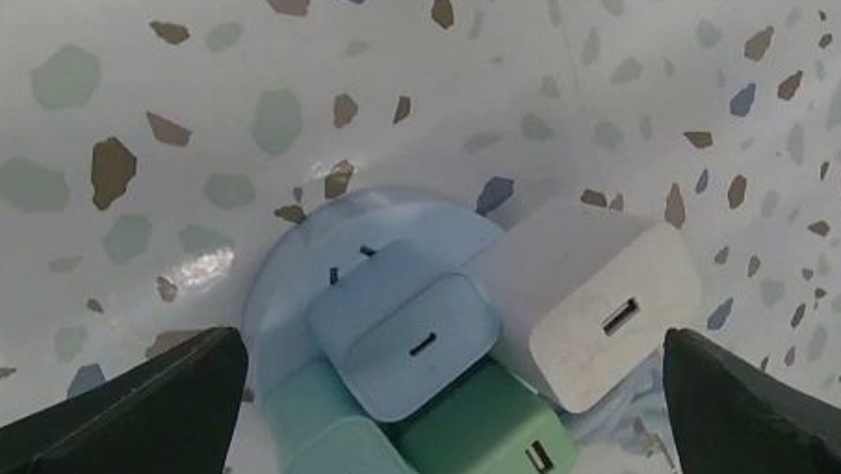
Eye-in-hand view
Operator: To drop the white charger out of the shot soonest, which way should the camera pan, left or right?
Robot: left
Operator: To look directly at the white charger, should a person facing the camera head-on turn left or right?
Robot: left
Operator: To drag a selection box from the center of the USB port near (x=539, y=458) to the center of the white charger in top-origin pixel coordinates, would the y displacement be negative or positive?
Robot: negative
